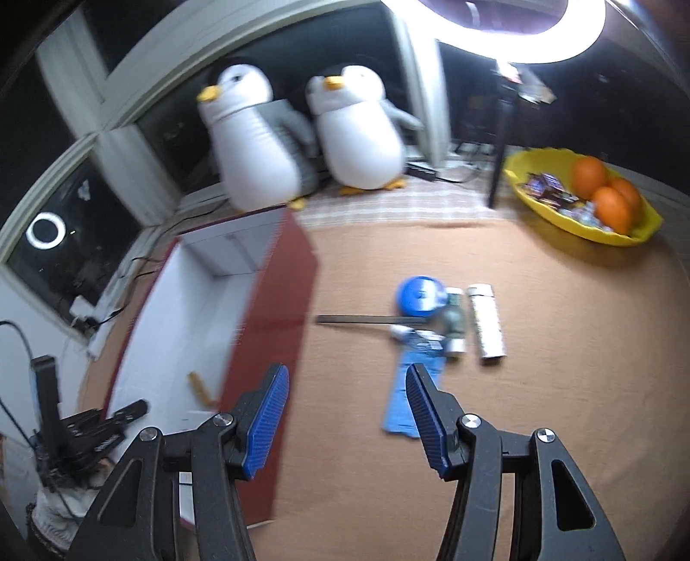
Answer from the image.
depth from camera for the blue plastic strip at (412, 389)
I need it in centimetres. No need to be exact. 10 centimetres
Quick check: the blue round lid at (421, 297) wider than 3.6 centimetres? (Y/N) Y
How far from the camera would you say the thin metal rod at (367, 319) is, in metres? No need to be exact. 0.28 metres
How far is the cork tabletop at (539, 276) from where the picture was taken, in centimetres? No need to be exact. 25 centimetres
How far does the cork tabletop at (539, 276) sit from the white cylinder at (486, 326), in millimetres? 104 millimetres
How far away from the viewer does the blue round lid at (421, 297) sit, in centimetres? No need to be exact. 26 centimetres
